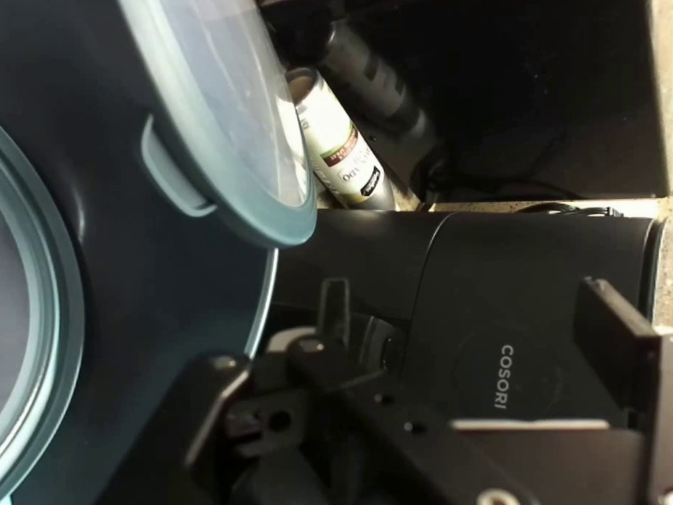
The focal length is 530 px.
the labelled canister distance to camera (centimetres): 44.3
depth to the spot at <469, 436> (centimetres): 9.0
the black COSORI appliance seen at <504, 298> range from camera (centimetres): 31.2
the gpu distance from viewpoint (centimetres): Not in this picture
